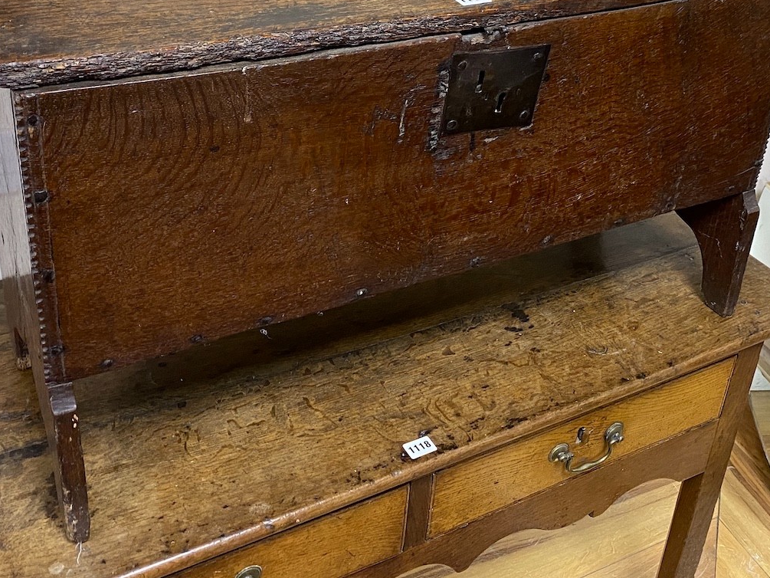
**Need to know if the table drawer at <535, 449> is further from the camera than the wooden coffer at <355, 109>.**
Yes.

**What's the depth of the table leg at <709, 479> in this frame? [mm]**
Approximately 1920 millimeters.

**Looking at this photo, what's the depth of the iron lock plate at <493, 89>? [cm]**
Approximately 144.8 centimeters.

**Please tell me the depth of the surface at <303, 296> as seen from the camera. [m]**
Approximately 1.466 meters.

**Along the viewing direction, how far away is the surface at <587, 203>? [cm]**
Approximately 160.2 centimeters.

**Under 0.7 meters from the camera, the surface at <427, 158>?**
No.

